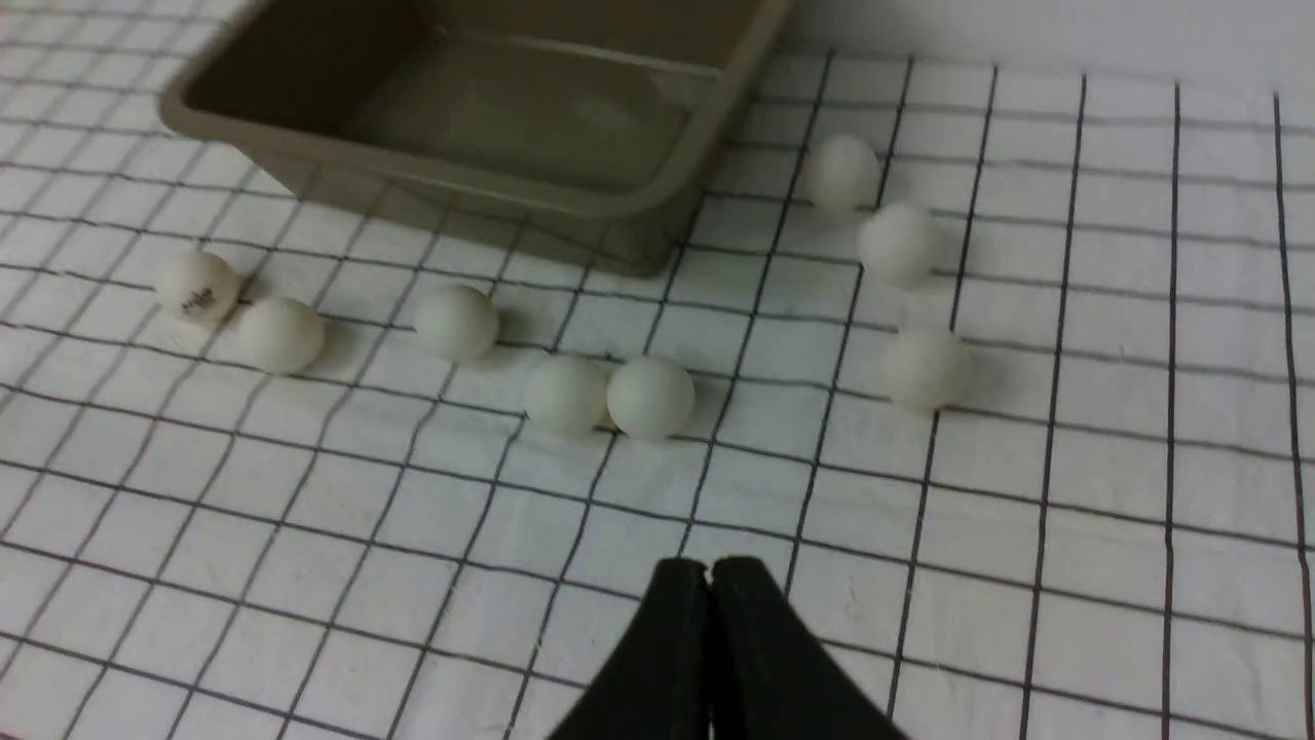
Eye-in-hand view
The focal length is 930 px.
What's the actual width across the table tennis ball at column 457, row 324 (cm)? Close to 4.1 centimetres.
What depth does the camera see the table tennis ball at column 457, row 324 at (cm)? It's roughly 45.3 centimetres from the lens.
